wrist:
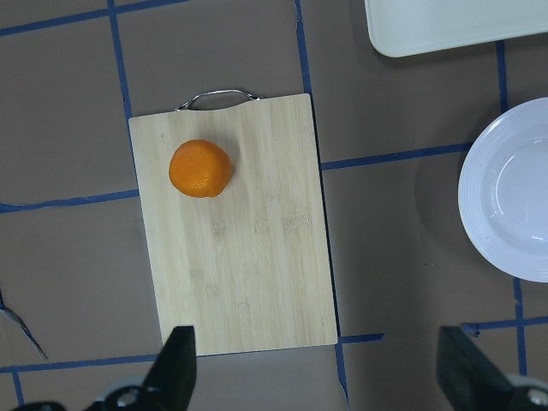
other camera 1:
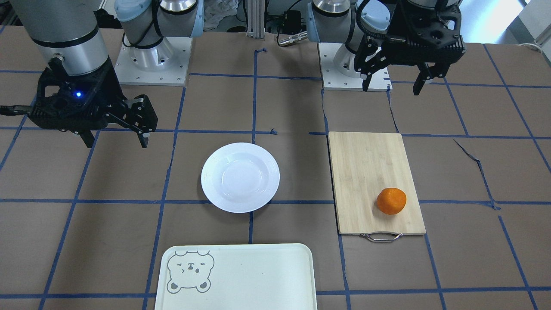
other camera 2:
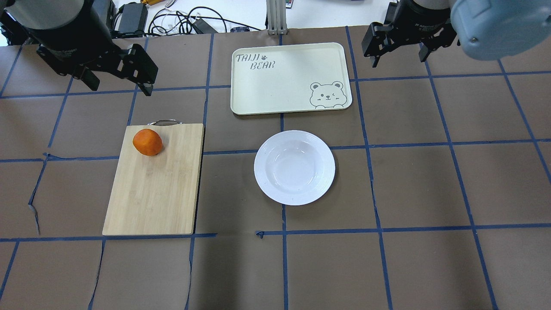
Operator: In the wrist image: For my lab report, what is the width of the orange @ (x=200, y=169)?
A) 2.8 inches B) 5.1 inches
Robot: A) 2.8 inches
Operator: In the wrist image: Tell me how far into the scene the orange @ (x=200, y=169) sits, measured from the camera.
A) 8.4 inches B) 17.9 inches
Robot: B) 17.9 inches
